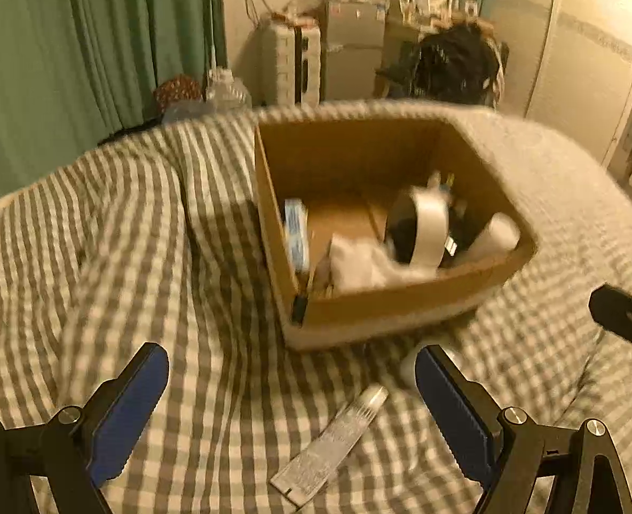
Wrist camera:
depth reading for pixel (213, 441) (centimeters) = 18.4
d(pixel (191, 452), pixel (213, 441)) (centimeters) = 2.1
pixel (194, 41) to pixel (155, 375) dist (centimeters) = 225.1
distance pixel (450, 55) to pixel (220, 109) (centimeters) = 110.0
farther from lens, pixel (155, 375) or pixel (220, 109) = pixel (220, 109)
pixel (450, 55) range from camera (centimeters) = 113.6
